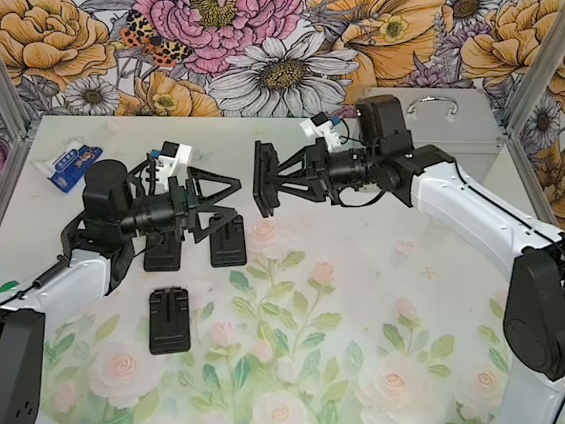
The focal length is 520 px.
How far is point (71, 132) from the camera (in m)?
1.234
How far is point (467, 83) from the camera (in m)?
1.207
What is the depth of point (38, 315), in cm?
48.6
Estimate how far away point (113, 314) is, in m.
0.932
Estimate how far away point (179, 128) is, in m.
1.252
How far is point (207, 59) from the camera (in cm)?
114.4
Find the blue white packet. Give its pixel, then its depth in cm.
(69, 172), 112.3 cm
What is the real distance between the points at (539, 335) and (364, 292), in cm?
46.1
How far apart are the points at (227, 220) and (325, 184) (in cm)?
16.7
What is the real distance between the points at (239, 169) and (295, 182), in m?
0.374
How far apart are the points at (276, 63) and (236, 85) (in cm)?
11.1
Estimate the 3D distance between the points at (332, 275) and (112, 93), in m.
0.653
